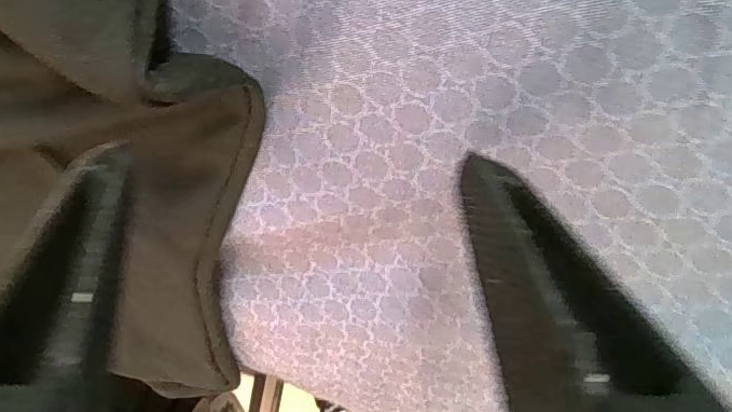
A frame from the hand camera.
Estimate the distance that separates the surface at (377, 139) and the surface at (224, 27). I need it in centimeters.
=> 3.9 centimeters.
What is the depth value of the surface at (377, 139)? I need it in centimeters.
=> 14.3 centimeters.
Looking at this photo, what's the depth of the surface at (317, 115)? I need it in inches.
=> 5.7 inches.
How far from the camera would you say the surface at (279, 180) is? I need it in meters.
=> 0.155 meters.
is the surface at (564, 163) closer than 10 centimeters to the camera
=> No.
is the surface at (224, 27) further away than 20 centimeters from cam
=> No.
